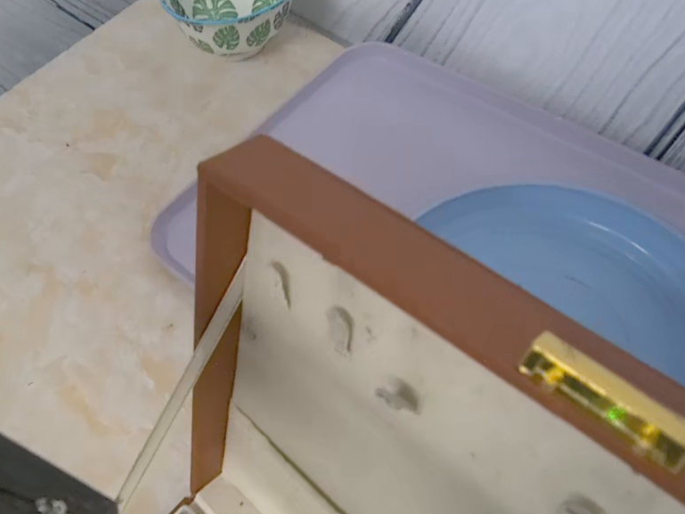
Distance of the surface at (521, 312) from the lens in cm? Digits only.

14.7

Is the distance from the camera to the surface at (522, 111) greater than the distance to the surface at (52, 350)? Write 1 for yes and 0 for no.

1

What's the range from the camera to the surface at (648, 57) in cm? Digits only.

44.8

Do you think the surface at (596, 305) or the surface at (244, 118) is closer to the camera?

surface at (596, 305)

Under 80 centimetres from the camera, the surface at (282, 29)? Write 1 for yes and 0 for no.

1

